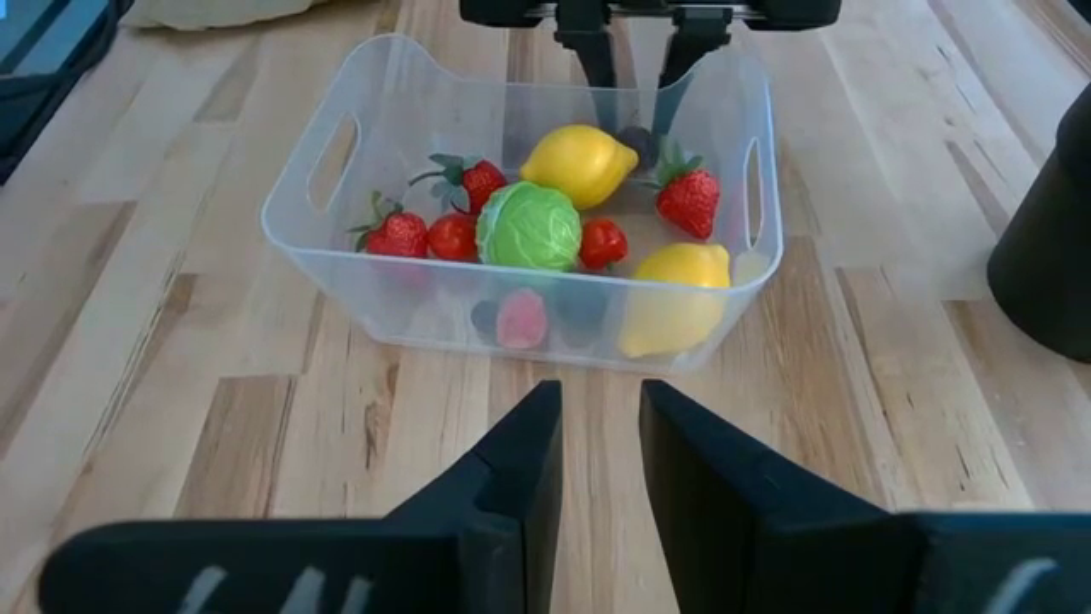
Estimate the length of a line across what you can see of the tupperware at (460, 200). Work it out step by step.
Physical span: about 20.0 cm
Endpoints: (272, 193), (780, 213)
Apparent span = sqrt((780 - 272)^2 + (213 - 193)^2) = 508 px
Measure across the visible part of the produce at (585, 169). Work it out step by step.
Physical span: about 4.6 cm
Endpoints: (541, 140), (615, 188)
Apparent span = sqrt((615 - 541)^2 + (188 - 140)^2) = 88 px
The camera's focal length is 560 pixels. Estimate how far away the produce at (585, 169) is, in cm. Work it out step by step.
Depth = focal length * physical span / apparent span = 560 * 4.6 / 88 = 29.3 cm
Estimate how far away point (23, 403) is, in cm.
26.3
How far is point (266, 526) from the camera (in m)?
0.036
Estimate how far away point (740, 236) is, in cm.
25.5
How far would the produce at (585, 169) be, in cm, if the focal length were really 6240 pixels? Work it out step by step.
Depth = focal length * physical span / apparent span = 6240 * 4.6 / 88 = 326.2 cm
